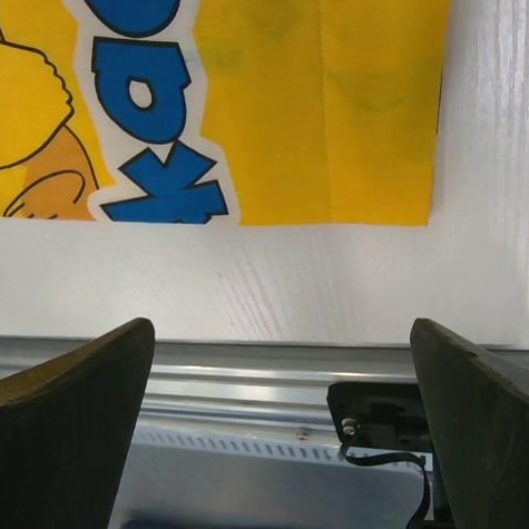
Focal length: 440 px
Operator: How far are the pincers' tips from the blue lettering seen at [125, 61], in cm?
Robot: 12.6 centimetres, roughly.
